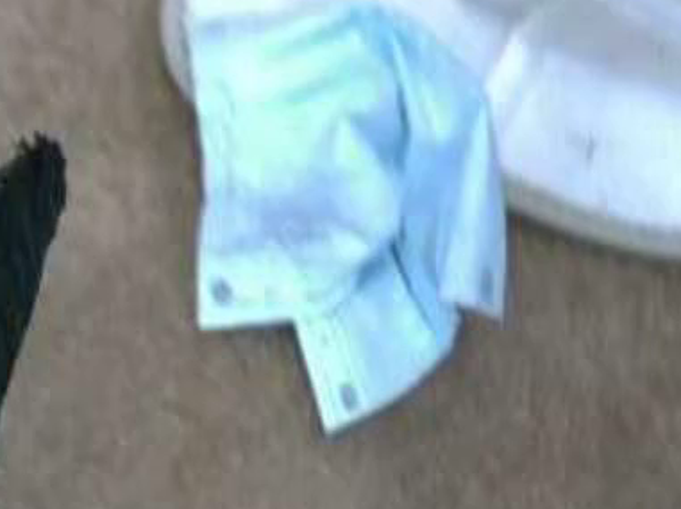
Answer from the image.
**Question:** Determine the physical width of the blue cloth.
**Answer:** 104 mm

